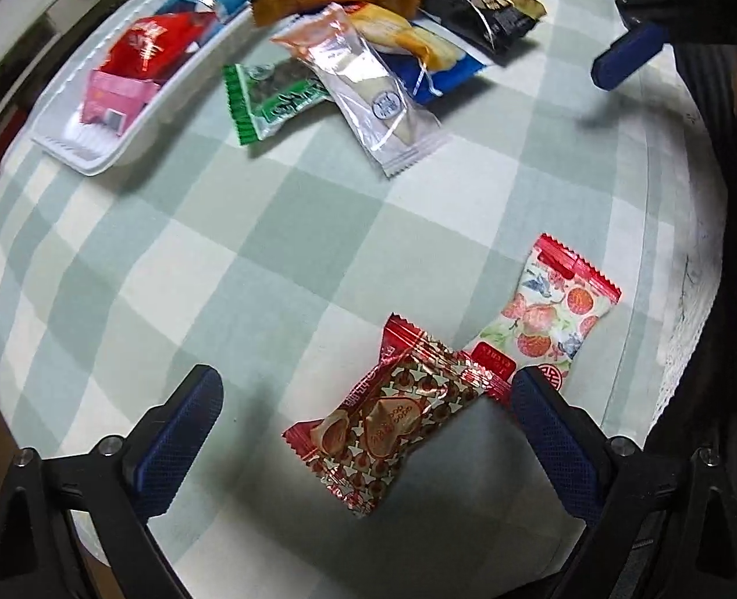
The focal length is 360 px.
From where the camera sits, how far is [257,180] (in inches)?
7.05

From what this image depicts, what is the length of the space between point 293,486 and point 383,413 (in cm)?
5.3

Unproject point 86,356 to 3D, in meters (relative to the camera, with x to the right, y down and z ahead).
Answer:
(-0.167, 0.038, 0.165)

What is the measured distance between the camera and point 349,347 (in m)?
0.153

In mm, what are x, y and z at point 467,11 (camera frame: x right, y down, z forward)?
(66, -186, 173)

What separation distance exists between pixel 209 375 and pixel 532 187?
165 millimetres

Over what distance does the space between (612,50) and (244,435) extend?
0.259m

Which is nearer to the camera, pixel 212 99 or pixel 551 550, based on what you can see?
pixel 551 550

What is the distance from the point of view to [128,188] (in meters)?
0.190

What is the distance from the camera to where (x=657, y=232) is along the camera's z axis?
5.84 inches

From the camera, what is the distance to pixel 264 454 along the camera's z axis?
145mm

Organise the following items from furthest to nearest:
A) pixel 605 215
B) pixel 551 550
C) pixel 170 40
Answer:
pixel 170 40 > pixel 605 215 > pixel 551 550

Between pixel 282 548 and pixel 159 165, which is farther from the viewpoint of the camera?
pixel 159 165

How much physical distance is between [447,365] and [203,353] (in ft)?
0.367

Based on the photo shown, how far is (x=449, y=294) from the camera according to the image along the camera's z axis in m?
0.154

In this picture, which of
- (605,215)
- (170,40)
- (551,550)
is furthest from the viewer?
(170,40)

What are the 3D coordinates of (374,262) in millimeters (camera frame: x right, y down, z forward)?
(3, -17, 161)

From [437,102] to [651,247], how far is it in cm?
14.6

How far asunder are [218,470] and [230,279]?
3.66 inches

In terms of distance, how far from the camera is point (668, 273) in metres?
0.143

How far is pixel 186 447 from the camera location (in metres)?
0.082

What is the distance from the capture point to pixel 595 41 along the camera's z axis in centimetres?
18.9

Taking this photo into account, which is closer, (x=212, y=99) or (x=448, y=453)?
(x=448, y=453)
